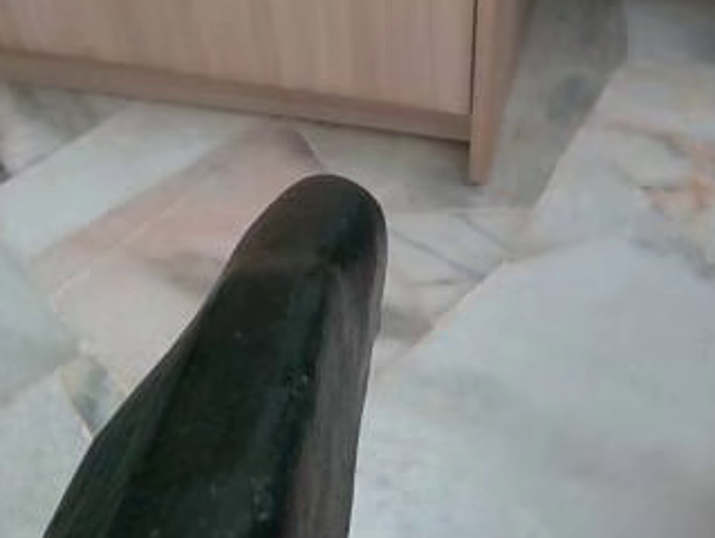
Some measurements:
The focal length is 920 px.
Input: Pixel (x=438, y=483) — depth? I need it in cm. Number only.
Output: 71
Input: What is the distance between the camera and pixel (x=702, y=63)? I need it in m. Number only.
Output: 1.01
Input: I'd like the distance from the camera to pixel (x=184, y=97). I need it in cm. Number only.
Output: 96
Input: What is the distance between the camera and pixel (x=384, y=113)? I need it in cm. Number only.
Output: 88
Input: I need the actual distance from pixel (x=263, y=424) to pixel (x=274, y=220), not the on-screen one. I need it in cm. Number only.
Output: 3
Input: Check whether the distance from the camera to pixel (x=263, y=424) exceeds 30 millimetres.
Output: yes
